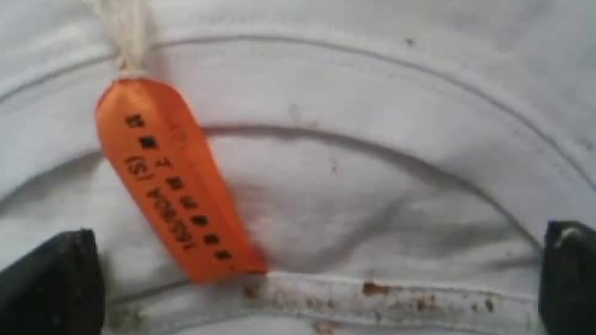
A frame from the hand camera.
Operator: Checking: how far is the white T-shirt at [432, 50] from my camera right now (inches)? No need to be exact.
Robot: roughly 5 inches
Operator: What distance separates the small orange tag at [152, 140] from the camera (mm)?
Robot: roughly 111 millimeters
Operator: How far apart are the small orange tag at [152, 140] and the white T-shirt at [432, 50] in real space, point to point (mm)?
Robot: roughly 59 millimeters
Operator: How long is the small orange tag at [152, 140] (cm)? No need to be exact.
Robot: roughly 5 centimeters
